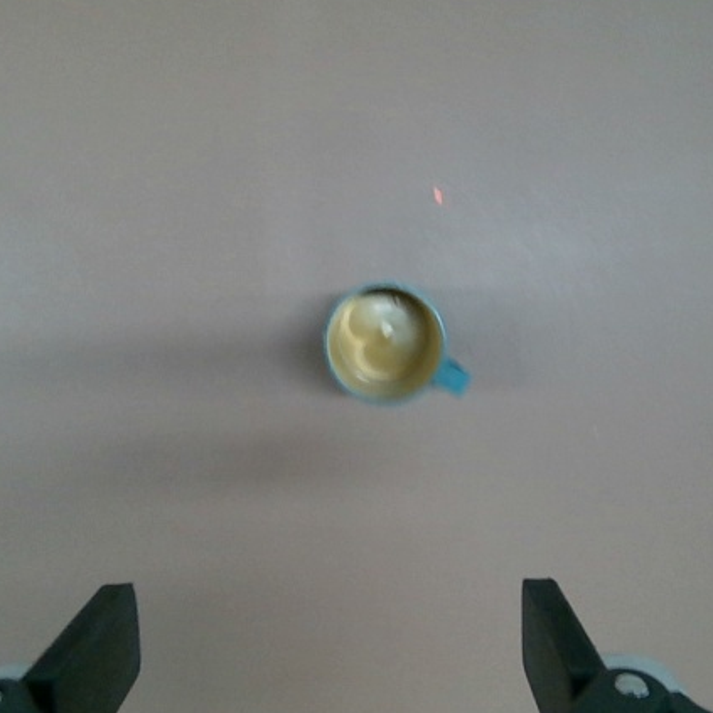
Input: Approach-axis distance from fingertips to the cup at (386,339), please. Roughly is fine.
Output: around 14 in
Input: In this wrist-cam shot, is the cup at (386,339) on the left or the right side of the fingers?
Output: right
